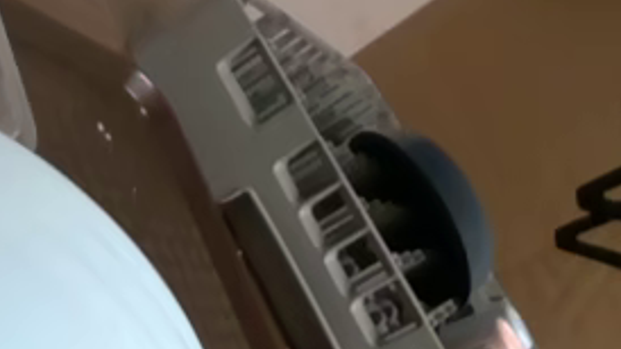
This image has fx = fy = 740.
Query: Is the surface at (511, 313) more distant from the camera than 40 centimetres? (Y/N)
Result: Y
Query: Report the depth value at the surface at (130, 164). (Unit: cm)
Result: 48.6 centimetres
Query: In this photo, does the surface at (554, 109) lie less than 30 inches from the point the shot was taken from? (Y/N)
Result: N
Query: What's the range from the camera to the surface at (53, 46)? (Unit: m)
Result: 0.484 metres
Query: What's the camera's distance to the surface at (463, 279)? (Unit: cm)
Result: 69.3 centimetres
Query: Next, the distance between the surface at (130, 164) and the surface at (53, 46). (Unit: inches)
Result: 3.8 inches
